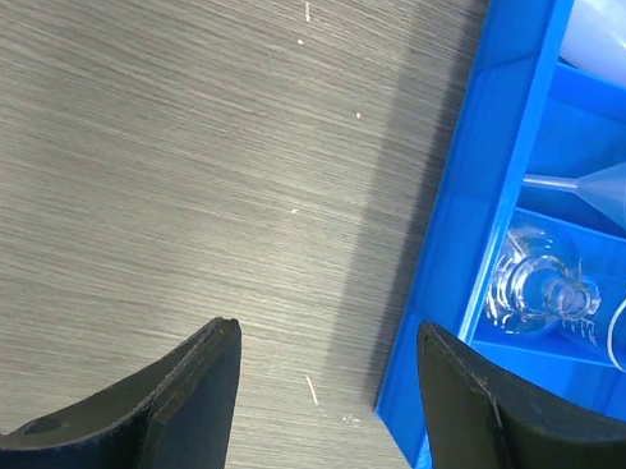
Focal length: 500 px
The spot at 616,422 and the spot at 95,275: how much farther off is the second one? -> The additional distance from the camera to the spot at 95,275, beyond the spot at 616,422, is 9.3 inches.
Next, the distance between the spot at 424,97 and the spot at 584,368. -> The direct distance between the spot at 424,97 and the spot at 584,368 works out to 9.7 inches.
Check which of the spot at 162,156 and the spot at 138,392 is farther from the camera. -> Depth comparison of the spot at 162,156 and the spot at 138,392: the farther is the spot at 162,156.
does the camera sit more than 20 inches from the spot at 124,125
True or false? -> False.
